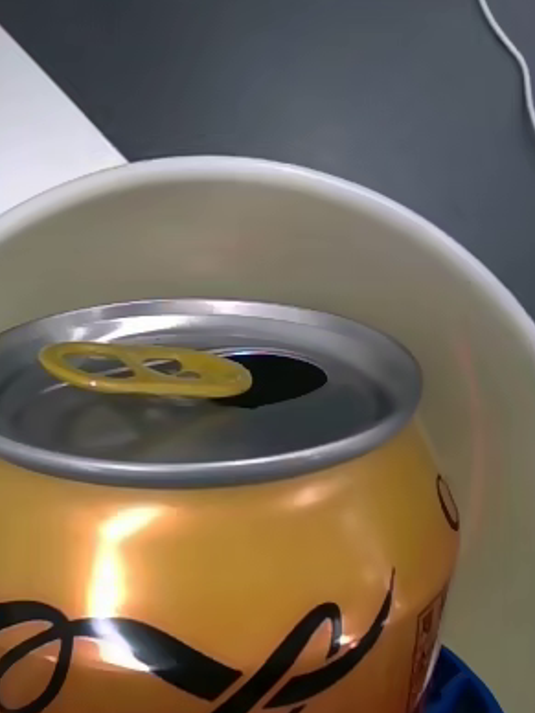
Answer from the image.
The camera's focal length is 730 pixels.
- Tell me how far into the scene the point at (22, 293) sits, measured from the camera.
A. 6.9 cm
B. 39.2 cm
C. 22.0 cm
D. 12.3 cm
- C.
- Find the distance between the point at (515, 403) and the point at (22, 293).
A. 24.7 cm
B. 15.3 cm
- B.
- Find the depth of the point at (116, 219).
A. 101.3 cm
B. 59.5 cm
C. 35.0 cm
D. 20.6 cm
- D.
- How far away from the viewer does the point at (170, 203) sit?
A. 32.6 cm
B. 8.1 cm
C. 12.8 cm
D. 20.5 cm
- D.
